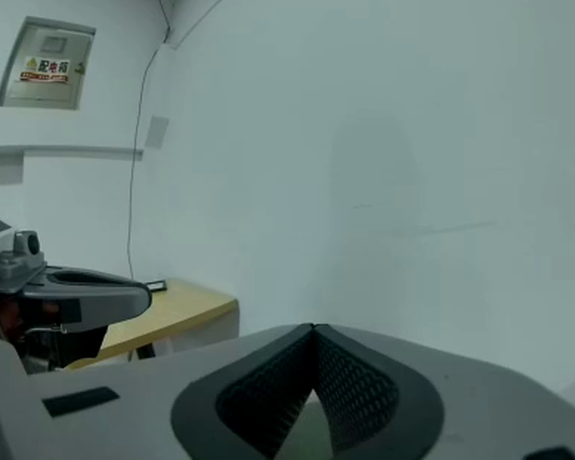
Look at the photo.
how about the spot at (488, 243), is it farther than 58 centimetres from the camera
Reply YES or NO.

NO

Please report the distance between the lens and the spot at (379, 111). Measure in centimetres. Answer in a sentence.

The spot at (379, 111) lies at roughly 42.0 centimetres from the camera.

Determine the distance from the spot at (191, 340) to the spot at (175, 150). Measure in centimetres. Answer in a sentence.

Measured in 3D, the distance from the spot at (191, 340) to the spot at (175, 150) is 104.9 centimetres.

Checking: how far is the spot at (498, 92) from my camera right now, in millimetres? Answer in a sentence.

The estimated depth of the spot at (498, 92) from the camera is 254 millimetres.

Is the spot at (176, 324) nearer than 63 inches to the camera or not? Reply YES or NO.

YES

